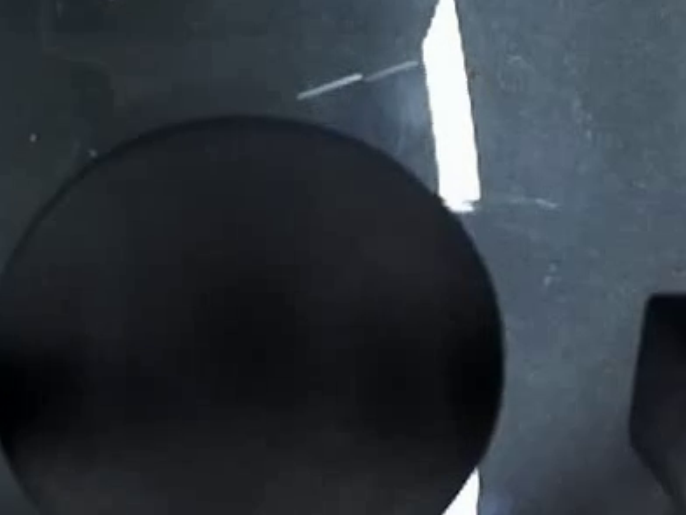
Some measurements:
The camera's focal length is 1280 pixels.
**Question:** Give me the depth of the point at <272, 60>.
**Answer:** Somewhere near 25.0 centimeters.

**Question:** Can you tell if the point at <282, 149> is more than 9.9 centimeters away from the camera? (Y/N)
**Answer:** Y.

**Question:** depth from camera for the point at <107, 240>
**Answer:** About 14.8 centimeters.

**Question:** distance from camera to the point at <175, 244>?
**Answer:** Looks like 14.9 centimeters.

